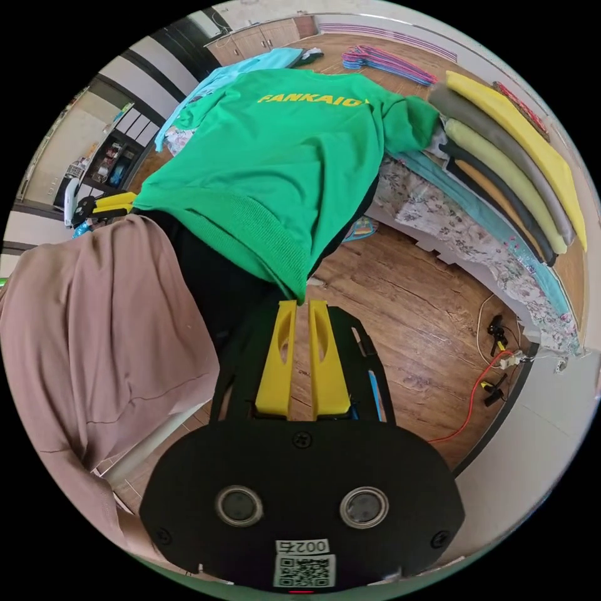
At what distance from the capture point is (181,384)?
0.647 ft

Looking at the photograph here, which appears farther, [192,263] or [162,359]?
[192,263]

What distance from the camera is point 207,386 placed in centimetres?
23.7

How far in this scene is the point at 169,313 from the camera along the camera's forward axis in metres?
0.176

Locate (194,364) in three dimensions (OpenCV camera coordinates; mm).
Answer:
(-150, 85, 206)

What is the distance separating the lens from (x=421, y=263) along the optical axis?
775 millimetres

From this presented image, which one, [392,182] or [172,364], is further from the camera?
[392,182]

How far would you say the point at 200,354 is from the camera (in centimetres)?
20.9

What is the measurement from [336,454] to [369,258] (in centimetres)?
90.8

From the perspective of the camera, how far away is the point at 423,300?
2.544 feet

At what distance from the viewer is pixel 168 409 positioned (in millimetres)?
187

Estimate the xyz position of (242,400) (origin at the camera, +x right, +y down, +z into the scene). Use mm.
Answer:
(-23, 38, 60)

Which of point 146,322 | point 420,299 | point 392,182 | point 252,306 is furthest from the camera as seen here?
point 420,299

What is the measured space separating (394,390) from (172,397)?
99.6cm

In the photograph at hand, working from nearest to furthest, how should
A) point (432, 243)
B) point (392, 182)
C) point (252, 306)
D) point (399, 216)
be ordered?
point (252, 306), point (392, 182), point (399, 216), point (432, 243)

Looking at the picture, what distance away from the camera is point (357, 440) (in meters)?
0.043

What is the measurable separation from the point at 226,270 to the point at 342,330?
0.626ft

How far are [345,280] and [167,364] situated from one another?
0.822 m

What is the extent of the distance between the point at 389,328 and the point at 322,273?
448mm

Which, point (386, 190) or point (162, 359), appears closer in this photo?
point (162, 359)

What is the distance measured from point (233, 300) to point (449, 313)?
1.025 metres

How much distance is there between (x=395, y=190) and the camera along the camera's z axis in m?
0.422

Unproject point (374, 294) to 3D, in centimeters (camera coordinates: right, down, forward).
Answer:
(36.1, -4.3, 83.6)
